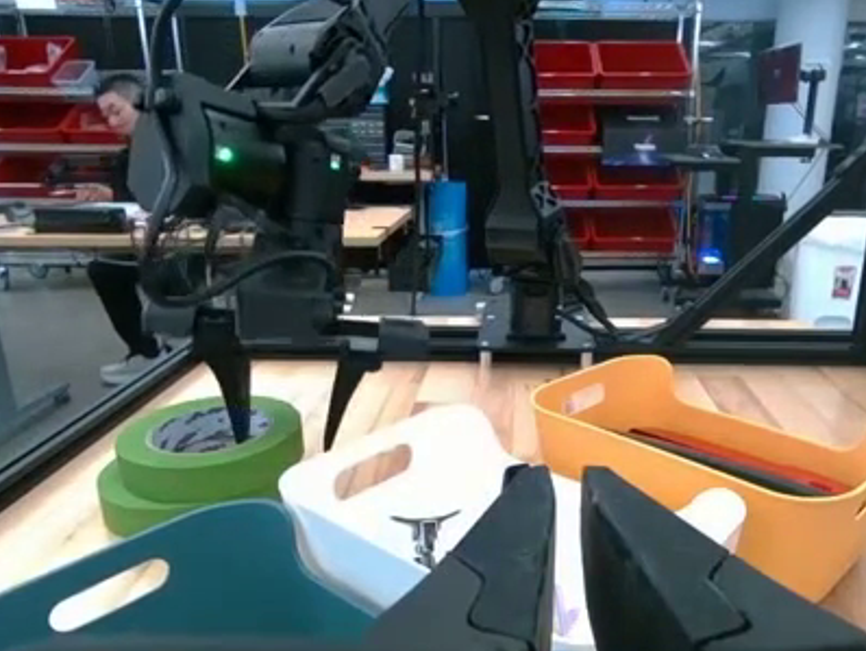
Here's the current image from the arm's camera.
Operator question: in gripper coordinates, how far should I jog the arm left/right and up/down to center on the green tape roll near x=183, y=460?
21.3 centimetres left / 14.1 centimetres down
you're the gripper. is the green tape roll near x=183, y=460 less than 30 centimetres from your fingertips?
no
